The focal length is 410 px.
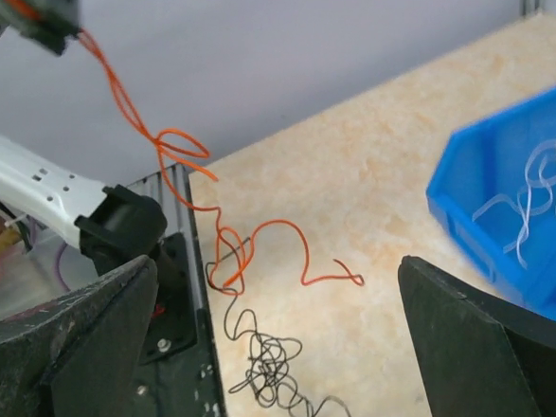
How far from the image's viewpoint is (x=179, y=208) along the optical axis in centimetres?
66.5

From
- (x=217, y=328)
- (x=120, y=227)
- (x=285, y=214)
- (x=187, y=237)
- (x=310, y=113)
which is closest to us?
(x=120, y=227)

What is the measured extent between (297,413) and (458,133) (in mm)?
300

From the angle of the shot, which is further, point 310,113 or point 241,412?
point 310,113

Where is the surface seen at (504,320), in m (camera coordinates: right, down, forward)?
(0.048, 0.024, 0.085)

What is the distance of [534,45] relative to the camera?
0.65m

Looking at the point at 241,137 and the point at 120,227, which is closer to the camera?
the point at 120,227

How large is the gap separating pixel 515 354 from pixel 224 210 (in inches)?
22.26

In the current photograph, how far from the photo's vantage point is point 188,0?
0.63 meters

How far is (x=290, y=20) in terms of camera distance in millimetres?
679

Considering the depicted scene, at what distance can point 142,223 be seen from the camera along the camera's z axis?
0.45 meters

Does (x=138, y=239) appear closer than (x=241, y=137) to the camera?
Yes

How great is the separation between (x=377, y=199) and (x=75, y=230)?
35.1cm

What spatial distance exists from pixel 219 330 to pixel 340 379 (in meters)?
0.15

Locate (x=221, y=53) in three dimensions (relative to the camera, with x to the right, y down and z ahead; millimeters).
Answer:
(-94, -258, 684)

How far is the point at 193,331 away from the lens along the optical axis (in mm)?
465

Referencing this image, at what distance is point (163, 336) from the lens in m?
0.47

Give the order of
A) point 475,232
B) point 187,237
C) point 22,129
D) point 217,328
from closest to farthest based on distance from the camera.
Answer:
1. point 475,232
2. point 217,328
3. point 187,237
4. point 22,129

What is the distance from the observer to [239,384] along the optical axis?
405 mm

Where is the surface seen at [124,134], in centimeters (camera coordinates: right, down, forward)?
(-26.9, -13.0, 72.5)

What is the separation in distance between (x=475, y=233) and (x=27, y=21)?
1.159ft

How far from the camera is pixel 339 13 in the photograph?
692mm

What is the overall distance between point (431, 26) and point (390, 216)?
44.9cm
